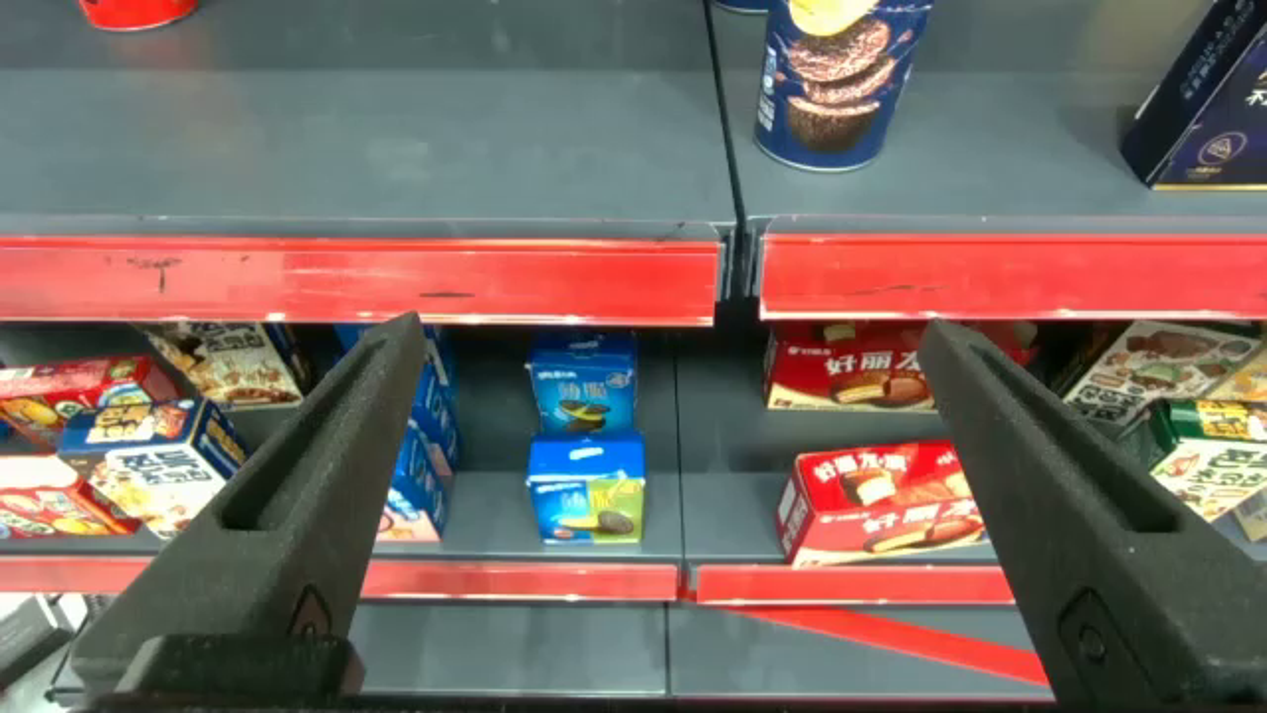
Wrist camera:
Which side, left or right, should the arm veer to deliberately nudge the grey shelf deck?
Options: right | left
left
Which side of the frame, left or right, holds the grey shelf deck?
Options: right | left
left
